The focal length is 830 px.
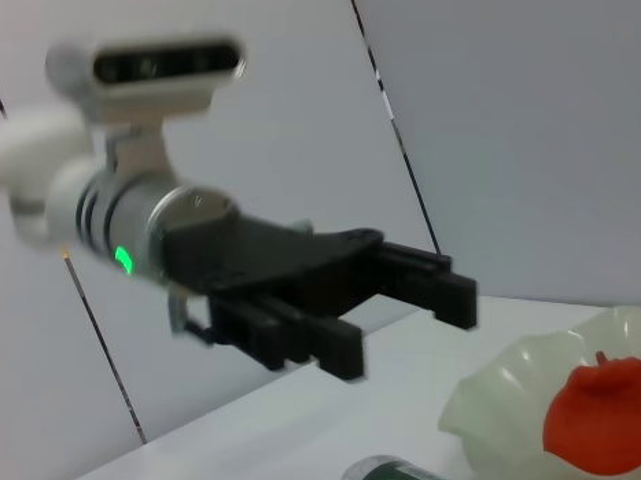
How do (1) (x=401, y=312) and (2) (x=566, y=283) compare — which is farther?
(1) (x=401, y=312)

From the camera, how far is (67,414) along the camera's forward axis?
2.868ft

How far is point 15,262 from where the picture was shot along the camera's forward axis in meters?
0.857

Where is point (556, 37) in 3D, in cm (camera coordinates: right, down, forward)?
(19.9, -17.0, 71.1)

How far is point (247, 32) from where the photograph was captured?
92.8 centimetres

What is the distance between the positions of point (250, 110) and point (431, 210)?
24.3 centimetres

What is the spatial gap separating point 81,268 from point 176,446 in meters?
0.214

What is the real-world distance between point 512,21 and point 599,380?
389 millimetres

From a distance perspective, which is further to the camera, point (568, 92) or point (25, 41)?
point (25, 41)

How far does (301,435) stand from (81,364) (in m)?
0.278

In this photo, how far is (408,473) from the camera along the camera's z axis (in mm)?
453

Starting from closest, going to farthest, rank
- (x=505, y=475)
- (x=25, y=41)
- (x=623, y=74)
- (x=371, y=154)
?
(x=505, y=475)
(x=623, y=74)
(x=25, y=41)
(x=371, y=154)

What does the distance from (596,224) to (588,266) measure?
0.164ft

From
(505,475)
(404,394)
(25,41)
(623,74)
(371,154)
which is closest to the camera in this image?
(505,475)

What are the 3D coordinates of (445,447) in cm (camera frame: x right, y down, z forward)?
(9.3, 15.5, 61.5)

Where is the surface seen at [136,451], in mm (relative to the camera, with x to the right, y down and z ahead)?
(-192, 221, 862)

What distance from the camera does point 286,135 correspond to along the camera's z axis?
37.20 inches

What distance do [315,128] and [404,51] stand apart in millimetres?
131

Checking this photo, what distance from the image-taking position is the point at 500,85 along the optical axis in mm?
796

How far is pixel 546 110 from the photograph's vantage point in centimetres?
75.3

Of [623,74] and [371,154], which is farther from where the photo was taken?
[371,154]

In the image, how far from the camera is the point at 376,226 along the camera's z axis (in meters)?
0.982

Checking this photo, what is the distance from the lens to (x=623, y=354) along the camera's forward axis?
0.582m
